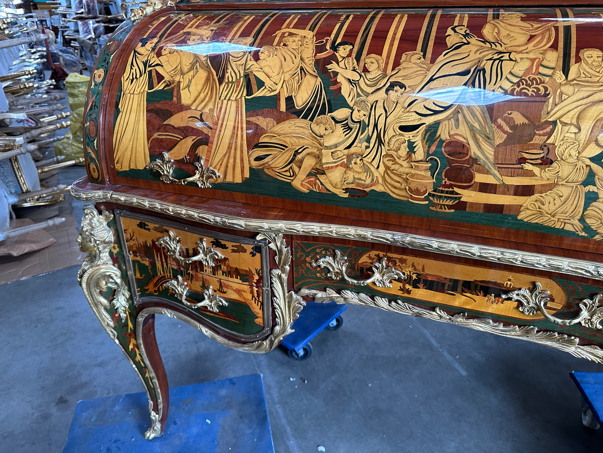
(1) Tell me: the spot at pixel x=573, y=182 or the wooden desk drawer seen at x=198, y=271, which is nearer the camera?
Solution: The spot at pixel x=573, y=182.
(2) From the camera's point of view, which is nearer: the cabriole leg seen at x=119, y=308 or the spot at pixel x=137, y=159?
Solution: The spot at pixel x=137, y=159.
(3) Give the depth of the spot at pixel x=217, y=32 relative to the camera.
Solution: 108.2 cm.
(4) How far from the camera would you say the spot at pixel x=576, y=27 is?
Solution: 85.8 cm.
